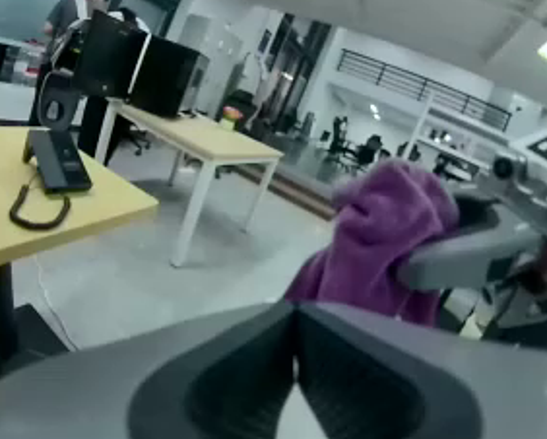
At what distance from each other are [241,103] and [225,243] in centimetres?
214.9

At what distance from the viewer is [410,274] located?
0.530 ft

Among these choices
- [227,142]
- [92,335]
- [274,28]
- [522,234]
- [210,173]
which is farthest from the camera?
[274,28]

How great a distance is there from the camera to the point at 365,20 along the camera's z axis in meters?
3.26

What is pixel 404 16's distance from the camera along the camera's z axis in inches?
109.27

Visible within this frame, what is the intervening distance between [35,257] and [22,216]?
1074mm

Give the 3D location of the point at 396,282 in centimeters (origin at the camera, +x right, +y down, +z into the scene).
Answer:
(7.4, 4.0, 17.0)

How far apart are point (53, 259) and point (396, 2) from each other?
3.81 meters

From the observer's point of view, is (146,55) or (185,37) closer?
(146,55)

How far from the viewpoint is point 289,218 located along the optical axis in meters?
3.13

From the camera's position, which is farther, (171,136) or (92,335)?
(171,136)

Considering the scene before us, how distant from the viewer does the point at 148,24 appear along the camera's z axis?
3.04 meters

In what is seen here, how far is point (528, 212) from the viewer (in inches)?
6.42

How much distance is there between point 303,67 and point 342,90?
881mm

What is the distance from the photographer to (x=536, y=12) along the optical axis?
1.35 metres

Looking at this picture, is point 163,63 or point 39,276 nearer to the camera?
point 39,276

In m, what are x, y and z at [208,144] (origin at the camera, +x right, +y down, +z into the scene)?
(-0.361, -0.404, 1.545)

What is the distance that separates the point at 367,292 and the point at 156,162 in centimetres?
319.1

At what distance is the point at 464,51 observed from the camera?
9.319 ft

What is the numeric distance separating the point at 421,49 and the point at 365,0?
98.0 centimetres

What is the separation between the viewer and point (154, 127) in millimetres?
1534

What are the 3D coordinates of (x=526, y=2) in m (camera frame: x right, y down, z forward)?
(2.101, -1.681, 1.482)

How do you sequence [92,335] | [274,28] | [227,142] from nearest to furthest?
1. [92,335]
2. [227,142]
3. [274,28]
